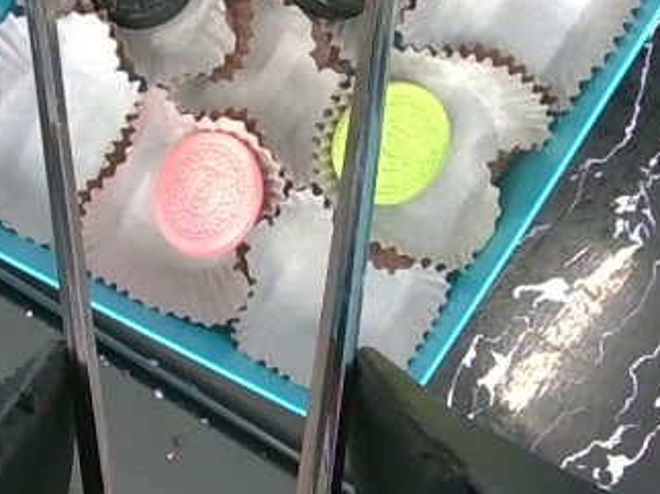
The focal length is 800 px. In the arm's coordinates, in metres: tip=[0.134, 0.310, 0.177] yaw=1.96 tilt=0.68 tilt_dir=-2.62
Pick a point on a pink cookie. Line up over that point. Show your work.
Pink cookie: pixel (207, 192)
Going straight down, the gripper lands at: (261, 239)
Offset right in the picture ≈ -0.018 m
Offset up in the picture ≈ 0.016 m
Picture right, in the arm's axes = (cos(yaw), sin(yaw)) = (cos(1.96), sin(1.96)) = (-0.379, 0.925)
Picture up, in the arm's axes = (-sin(yaw), cos(yaw)) = (-0.925, -0.379)
Move = offset right · picture right + offset up · picture up = -0.018 · (-0.379, 0.925) + 0.016 · (-0.925, -0.379) = (-0.008, -0.023) m
Goal = tip + move = (0.134, 0.310) + (-0.008, -0.023) = (0.126, 0.287) m
Length of the move = √((-0.008)² + (-0.023)²) = 0.024 m
Lined up already (within 0.02 m)? 0.024 ≥ 0.02, so no
